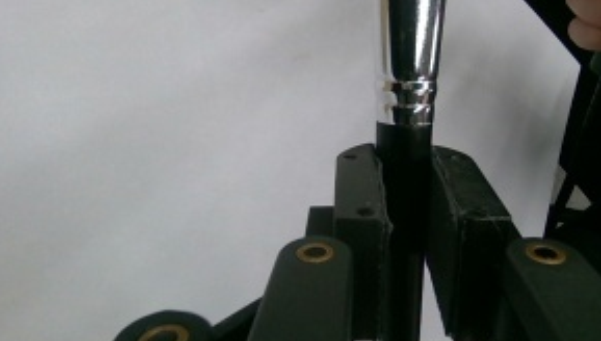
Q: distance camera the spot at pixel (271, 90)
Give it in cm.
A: I'd estimate 23.6 centimeters.
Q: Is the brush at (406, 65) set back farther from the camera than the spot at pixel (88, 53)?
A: No.
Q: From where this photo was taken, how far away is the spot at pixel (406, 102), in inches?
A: It's roughly 3.2 inches from the lens.
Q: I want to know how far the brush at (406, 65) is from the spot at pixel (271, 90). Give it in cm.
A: I get 16.3 centimeters.
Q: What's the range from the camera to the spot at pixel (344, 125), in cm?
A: It's about 25.1 centimeters away.
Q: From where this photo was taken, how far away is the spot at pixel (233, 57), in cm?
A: That's 23.4 centimeters.
